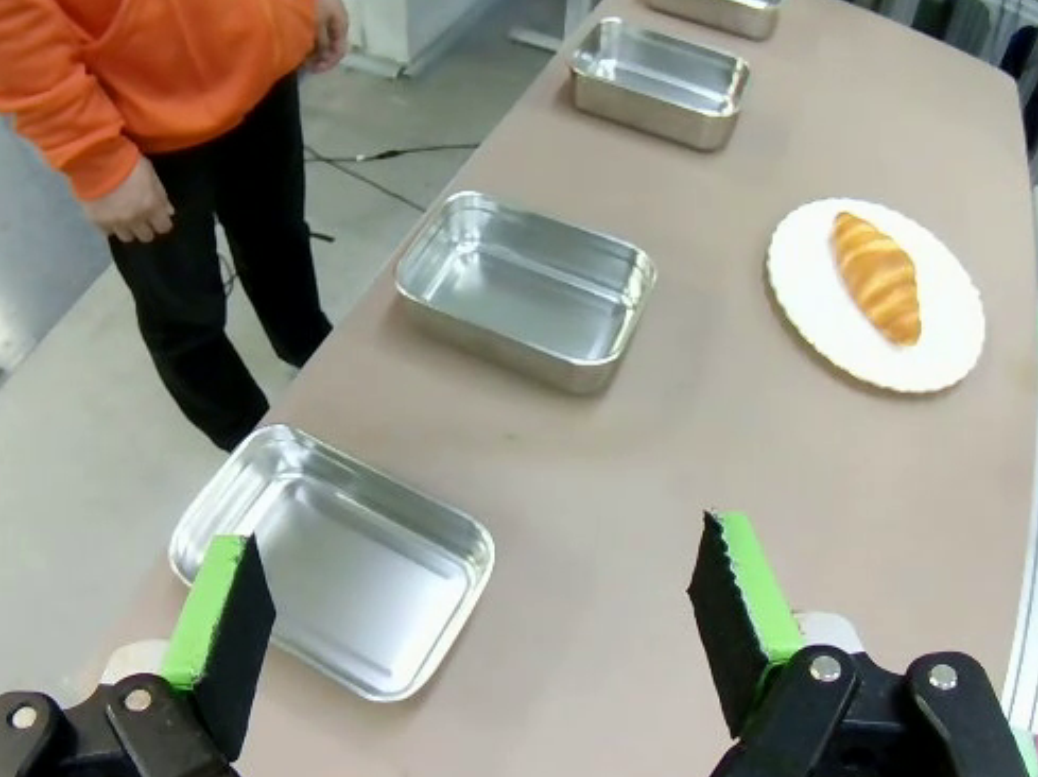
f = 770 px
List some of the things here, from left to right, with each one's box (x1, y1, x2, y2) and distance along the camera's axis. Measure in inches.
1. rectangular metal tray: [170, 425, 495, 701]; 19.4 in
2. rectangular metal tray: [397, 191, 656, 393]; 24.2 in
3. rectangular metal tray: [571, 17, 749, 151]; 31.5 in
4. white plate: [766, 197, 985, 393]; 24.2 in
5. croissant: [830, 212, 921, 346]; 23.3 in

